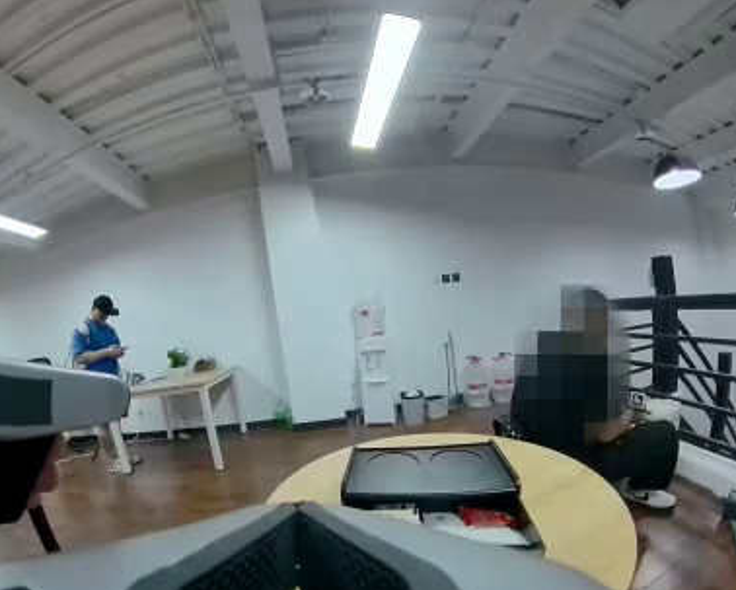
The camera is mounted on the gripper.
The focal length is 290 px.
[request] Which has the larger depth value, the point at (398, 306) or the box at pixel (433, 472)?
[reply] The point at (398, 306)
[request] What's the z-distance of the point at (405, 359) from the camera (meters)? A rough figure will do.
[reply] 3.0 metres
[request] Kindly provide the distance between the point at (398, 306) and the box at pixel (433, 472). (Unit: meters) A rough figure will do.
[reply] 2.7 metres
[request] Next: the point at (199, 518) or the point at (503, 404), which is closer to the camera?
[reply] The point at (199, 518)
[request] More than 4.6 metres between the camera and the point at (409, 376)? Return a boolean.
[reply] False
